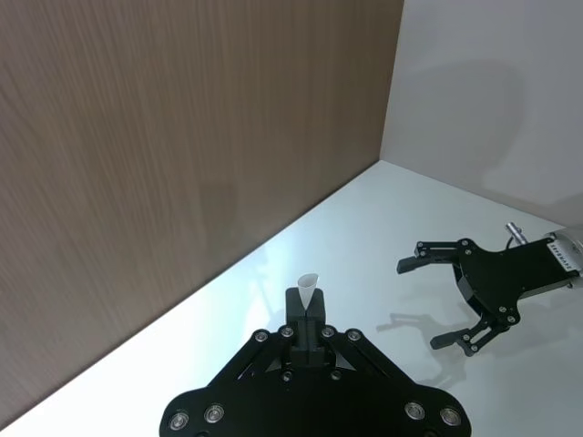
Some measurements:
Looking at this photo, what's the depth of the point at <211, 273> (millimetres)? 573
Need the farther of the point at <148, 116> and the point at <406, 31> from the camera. point at <406, 31>
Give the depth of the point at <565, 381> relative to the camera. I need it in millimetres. 455
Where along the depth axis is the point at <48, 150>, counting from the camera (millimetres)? 310
